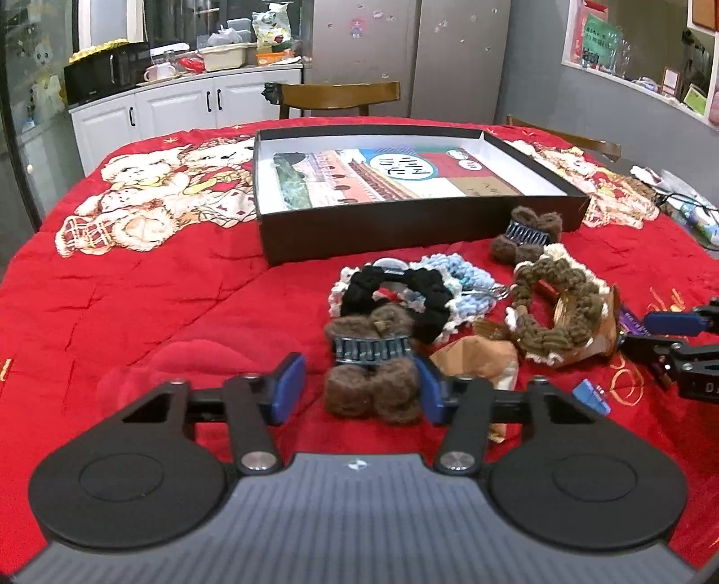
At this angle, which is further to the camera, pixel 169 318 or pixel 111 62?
pixel 111 62

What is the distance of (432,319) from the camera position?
6.48 inches

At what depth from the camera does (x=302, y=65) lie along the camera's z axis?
138.8 centimetres

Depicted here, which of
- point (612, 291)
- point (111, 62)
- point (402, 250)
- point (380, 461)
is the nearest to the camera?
point (380, 461)

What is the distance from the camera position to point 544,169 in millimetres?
343

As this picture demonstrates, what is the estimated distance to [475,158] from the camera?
42.1 centimetres

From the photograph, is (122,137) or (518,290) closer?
(518,290)

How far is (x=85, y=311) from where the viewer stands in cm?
18.2

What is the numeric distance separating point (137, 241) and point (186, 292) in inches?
3.86

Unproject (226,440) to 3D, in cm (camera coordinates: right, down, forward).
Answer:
(-6.1, 7.1, 13.2)

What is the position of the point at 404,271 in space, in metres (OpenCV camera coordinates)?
(0.025, -0.006, 0.188)

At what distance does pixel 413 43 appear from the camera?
116.0 centimetres

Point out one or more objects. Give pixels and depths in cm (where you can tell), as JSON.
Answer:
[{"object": "black scrunchie", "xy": [396, 292], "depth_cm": 19.0}, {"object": "shallow black box", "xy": [405, 225], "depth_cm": 24.2}, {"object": "brown scrunchie", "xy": [557, 310], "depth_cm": 18.5}, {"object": "blue knit scrunchie", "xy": [463, 274]}]

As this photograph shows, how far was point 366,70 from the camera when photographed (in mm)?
1214

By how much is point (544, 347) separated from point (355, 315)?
10.5 cm

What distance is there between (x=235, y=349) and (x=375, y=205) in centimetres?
12.8

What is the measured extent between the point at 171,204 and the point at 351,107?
93.0 cm

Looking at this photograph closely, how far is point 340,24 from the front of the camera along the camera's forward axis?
105.2 cm
